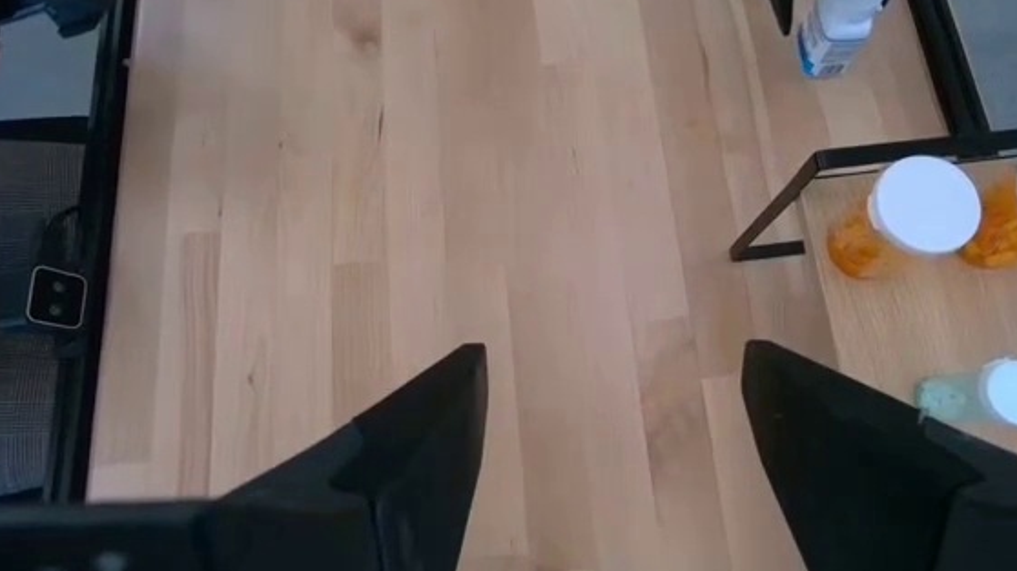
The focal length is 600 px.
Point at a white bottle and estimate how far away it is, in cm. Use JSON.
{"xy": [835, 26], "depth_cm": 45.6}
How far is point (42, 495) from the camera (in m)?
0.45
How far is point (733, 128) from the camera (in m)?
0.50
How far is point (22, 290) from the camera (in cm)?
42.8
